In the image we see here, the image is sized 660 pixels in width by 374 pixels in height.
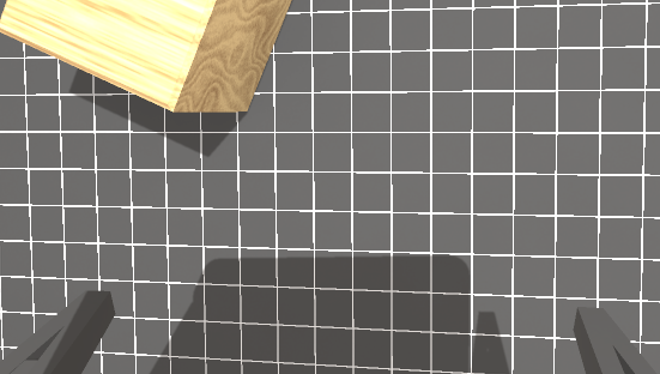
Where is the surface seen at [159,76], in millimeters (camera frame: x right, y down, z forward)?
(-39, -26, 150)

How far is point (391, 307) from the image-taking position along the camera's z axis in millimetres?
194

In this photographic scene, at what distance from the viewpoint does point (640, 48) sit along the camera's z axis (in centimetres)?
16.9

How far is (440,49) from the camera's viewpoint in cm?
18.2

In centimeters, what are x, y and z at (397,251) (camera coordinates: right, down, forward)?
(2.0, 1.9, 19.2)

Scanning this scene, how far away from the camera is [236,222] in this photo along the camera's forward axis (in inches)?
8.00

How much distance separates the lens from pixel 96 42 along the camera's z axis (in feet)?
0.503

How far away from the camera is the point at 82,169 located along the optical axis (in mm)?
214

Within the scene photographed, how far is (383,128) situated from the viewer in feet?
0.618

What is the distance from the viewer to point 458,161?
18.4 centimetres

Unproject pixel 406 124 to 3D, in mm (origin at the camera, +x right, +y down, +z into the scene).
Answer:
(23, -19, 187)

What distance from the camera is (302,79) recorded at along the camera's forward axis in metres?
0.193
